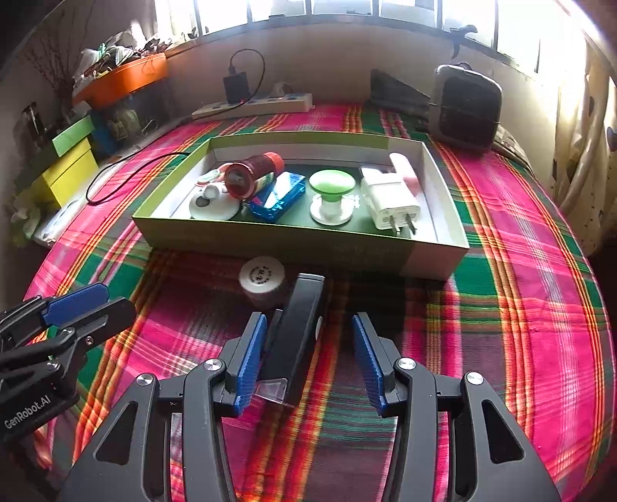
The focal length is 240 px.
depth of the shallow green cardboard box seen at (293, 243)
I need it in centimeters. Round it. Looks like 14 centimeters.
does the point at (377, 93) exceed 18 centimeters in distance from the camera Yes.
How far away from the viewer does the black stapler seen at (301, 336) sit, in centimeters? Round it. 10 centimeters, roughly.
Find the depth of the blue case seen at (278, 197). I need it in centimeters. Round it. 18 centimeters.
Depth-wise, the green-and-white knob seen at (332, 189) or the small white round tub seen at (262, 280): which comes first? Going with the small white round tub.
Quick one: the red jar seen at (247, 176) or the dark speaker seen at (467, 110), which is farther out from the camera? The dark speaker is further.
